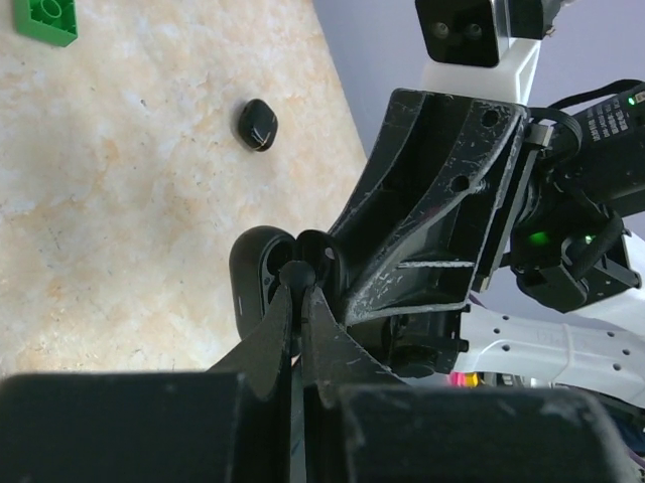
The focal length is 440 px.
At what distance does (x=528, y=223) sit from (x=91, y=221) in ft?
1.004

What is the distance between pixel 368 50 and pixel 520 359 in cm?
49.1

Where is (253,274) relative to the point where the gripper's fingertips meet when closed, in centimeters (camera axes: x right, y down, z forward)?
(-2.0, -0.6, 2.2)

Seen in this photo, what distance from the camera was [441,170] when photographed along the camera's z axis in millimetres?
205

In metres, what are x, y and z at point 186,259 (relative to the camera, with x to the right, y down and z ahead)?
(-0.119, 0.015, 0.374)

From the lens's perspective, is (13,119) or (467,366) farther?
(467,366)

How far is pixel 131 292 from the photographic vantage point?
1.065 feet

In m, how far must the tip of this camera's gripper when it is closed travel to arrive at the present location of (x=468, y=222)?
0.109

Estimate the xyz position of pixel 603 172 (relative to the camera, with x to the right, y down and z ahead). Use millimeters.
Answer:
(158, -39, 251)

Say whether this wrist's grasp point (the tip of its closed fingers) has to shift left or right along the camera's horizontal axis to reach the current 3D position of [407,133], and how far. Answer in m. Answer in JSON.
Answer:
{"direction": "right", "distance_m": 0.051}

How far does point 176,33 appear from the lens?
0.399 meters

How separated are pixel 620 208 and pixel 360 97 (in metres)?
0.511

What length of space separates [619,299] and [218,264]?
0.325 m

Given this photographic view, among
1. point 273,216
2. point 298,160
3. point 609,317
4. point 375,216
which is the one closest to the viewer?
point 375,216

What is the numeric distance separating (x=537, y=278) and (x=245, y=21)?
406 millimetres

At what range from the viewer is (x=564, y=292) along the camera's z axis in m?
0.308

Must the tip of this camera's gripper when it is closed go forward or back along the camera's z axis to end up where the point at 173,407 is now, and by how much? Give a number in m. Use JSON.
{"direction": "back", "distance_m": 0.117}

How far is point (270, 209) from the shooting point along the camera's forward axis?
482 mm

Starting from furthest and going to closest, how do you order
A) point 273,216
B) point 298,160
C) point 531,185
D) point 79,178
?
1. point 298,160
2. point 273,216
3. point 79,178
4. point 531,185

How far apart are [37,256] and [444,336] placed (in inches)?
15.10

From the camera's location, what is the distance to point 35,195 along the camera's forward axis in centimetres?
27.5

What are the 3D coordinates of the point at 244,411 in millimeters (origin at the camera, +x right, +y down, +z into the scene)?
(-6, 14, 35)

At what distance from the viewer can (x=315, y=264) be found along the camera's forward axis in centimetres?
18.1

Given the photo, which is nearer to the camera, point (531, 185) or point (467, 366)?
point (531, 185)

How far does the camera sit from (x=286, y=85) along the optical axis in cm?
54.5

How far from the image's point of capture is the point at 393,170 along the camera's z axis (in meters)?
0.224
